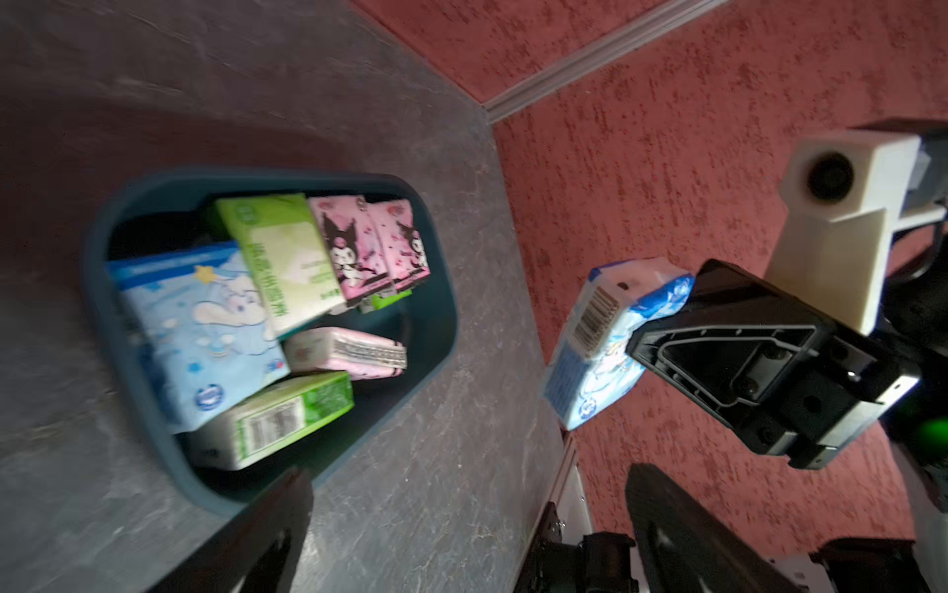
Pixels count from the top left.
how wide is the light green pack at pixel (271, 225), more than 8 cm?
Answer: no
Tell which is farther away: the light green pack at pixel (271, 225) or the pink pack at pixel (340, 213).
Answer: The pink pack is further away.
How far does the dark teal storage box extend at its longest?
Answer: Roughly 24.5 cm at its longest.
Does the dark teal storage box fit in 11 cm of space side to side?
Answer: no
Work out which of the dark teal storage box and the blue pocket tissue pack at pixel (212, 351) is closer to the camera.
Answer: It looks like the blue pocket tissue pack is nearer.
